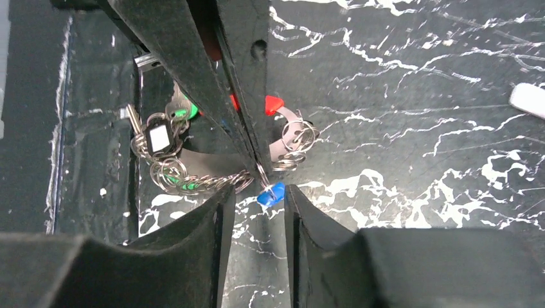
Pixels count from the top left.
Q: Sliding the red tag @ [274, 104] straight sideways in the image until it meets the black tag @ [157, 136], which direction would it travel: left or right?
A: left
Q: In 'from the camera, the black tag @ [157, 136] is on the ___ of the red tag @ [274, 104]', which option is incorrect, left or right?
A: right
